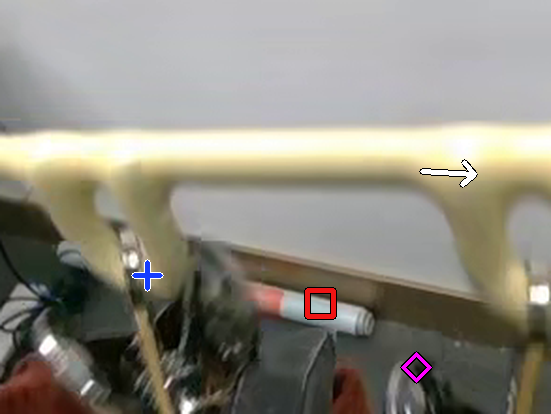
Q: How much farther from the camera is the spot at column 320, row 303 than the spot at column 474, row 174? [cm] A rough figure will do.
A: I'd say 103 cm.
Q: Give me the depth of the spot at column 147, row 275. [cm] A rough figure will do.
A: 10 cm or so.
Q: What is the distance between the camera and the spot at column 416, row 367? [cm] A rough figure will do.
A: The depth is 11 cm.
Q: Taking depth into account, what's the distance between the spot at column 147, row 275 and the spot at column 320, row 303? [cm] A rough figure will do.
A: My estimate is 102 cm.
